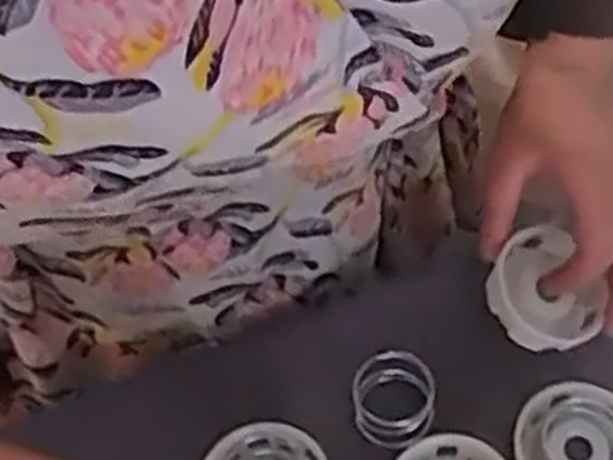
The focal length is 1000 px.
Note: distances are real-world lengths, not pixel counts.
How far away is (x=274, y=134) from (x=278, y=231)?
0.18 meters

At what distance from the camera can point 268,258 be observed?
51.1cm

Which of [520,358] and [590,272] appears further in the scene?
[520,358]

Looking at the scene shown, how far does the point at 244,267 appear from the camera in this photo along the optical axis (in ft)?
1.67

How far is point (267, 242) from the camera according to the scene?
0.50 metres

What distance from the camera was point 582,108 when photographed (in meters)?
0.48

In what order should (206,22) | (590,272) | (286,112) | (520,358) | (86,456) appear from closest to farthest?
(206,22), (286,112), (590,272), (86,456), (520,358)

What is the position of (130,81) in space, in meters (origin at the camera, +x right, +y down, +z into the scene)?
(-0.047, -0.040, 0.276)

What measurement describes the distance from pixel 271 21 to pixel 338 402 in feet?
1.10

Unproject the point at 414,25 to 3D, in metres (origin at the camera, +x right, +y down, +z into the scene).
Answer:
(0.035, -0.067, 0.321)

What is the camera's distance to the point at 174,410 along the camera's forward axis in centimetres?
55.6

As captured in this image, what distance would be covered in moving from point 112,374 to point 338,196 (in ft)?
0.51

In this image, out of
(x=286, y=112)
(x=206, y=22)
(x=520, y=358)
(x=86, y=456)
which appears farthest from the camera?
(x=520, y=358)

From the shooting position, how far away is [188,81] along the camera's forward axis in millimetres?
285

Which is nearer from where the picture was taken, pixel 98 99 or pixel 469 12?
pixel 98 99

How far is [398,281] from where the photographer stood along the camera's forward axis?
2.055ft

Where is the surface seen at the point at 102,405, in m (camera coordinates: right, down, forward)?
(-0.105, 0.091, 0.539)

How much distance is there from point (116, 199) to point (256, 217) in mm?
160

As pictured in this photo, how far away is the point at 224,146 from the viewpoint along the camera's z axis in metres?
0.32

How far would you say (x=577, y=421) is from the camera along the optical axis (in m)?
0.47

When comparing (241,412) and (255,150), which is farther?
(241,412)

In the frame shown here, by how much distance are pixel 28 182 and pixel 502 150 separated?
0.815 feet
